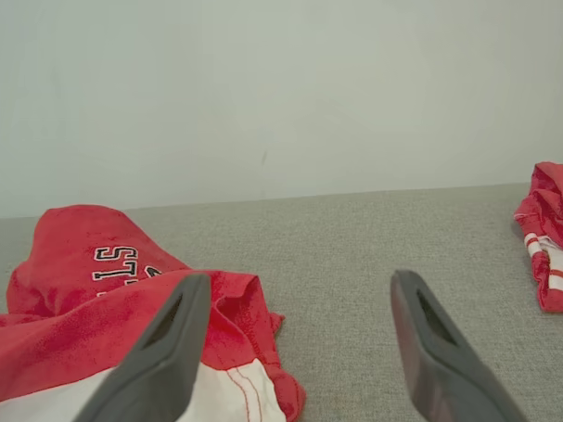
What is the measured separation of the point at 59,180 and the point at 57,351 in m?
0.58

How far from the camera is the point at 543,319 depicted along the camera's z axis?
0.26m

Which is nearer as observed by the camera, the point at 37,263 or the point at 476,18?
the point at 37,263

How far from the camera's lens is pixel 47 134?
702 millimetres

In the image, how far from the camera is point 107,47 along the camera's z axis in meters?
0.64

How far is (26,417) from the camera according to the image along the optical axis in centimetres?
19.8

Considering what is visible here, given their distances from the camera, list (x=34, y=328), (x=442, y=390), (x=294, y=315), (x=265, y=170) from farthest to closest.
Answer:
(x=265, y=170)
(x=294, y=315)
(x=34, y=328)
(x=442, y=390)

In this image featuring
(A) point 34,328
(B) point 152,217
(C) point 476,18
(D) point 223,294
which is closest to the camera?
(A) point 34,328

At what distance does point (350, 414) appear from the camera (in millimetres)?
218

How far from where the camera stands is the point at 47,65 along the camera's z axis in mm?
662

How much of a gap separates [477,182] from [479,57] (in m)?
0.16

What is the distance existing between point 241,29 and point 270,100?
0.09m

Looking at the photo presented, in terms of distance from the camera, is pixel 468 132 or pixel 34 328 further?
pixel 468 132

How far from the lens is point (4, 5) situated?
0.64 meters

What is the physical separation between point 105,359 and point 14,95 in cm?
60.4

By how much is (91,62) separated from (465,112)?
0.50 metres

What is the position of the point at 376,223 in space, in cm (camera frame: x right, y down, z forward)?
(8.5, 1.1, 40.0)

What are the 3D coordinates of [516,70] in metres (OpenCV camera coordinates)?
(0.289, -0.172, 0.558)

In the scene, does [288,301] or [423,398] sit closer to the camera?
[423,398]

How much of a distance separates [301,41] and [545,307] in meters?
0.45

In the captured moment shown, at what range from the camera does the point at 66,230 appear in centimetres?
26.9

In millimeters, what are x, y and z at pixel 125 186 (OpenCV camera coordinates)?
(-234, -34, 714)

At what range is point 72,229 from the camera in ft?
0.88
